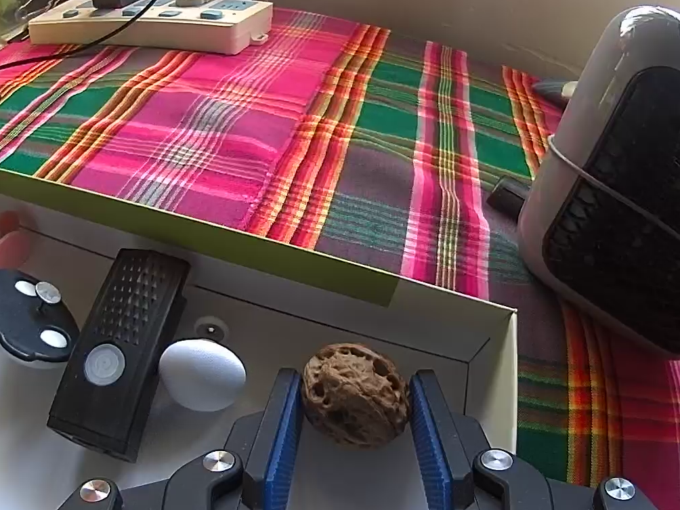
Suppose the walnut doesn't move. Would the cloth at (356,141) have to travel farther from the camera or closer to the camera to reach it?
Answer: closer
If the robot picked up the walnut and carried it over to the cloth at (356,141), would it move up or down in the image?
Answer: up
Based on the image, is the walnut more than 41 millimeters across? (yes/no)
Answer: no
